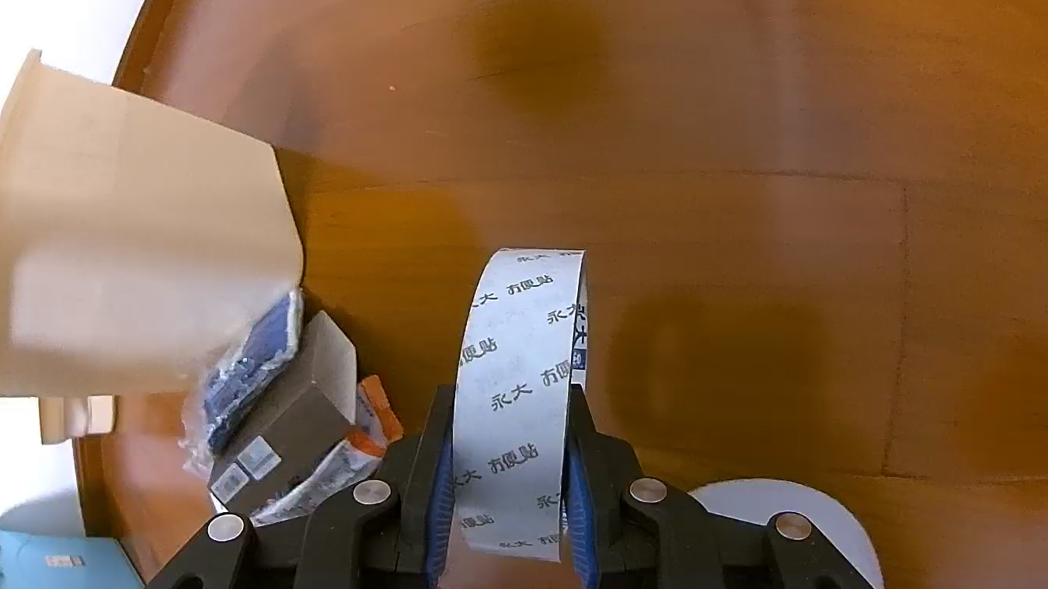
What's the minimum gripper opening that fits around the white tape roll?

roughly 0.025 m

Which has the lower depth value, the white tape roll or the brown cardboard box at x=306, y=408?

the white tape roll

